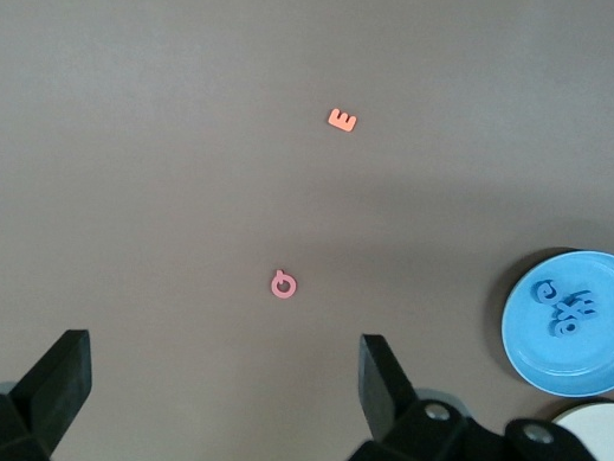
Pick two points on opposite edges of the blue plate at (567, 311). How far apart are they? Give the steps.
Real span ≈ 19.3 cm
Opposite edges: (565, 254), (565, 396)
Span in pixels = 396 − 254 = 142 px
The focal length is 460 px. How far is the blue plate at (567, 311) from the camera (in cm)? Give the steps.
Distance = focal length × real span ÷ span in pixels = 460 × 19.3 ÷ 142 = 62.5 cm
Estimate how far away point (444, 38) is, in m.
0.572
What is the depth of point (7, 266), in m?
0.634
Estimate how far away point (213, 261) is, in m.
0.621
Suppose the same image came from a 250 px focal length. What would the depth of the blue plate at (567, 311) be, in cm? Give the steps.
Distance = focal length × real span ÷ span in pixels = 250 × 19.3 ÷ 142 = 34.0 cm
